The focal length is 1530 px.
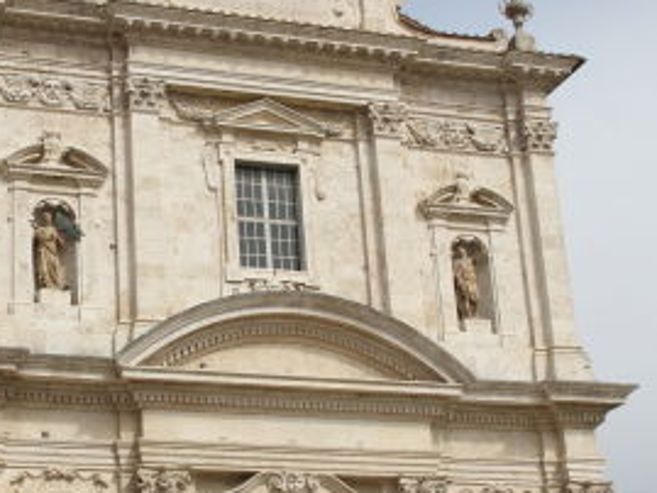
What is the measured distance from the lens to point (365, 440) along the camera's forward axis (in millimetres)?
20040

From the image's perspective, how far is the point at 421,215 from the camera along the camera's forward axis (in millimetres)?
22018

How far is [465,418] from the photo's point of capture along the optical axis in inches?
827

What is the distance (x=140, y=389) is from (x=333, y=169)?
4.63 m

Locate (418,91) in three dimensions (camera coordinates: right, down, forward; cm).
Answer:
(131, -227, 2290)

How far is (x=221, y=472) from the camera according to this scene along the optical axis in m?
19.2

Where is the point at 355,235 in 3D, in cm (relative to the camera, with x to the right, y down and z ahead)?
(37, -15, 2141)

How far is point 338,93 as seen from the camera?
21896mm

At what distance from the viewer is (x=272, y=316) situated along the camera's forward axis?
1985 cm

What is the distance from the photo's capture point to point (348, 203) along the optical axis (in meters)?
21.5

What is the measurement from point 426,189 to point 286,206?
7.14ft

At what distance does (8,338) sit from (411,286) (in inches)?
225

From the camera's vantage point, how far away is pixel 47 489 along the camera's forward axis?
723 inches

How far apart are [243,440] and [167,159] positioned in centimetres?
401

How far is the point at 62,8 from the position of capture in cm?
2067

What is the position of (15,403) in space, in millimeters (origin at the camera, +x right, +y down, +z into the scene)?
(-3839, 1934, 18530)

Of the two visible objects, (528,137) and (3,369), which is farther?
(528,137)

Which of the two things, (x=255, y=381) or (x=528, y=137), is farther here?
(x=528, y=137)

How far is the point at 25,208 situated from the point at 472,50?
7.40 m

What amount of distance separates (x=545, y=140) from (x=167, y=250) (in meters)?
6.36
